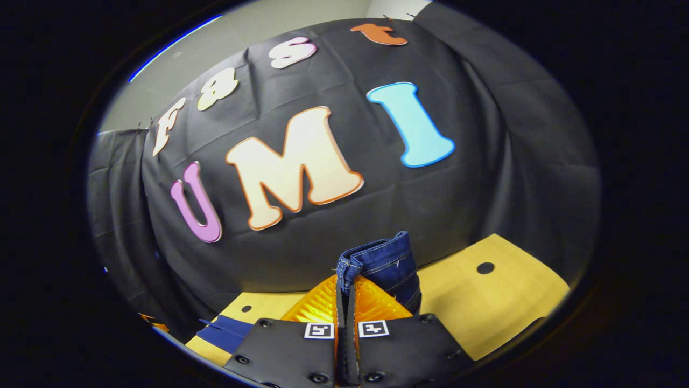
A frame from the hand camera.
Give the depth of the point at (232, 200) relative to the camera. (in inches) 19.3in.
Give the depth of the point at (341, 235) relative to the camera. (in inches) 19.6in.
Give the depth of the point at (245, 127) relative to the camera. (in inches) 17.5in.
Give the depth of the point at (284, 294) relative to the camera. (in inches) 23.7in.
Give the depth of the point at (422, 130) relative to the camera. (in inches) 16.7in.
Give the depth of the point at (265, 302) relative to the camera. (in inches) 22.2in.
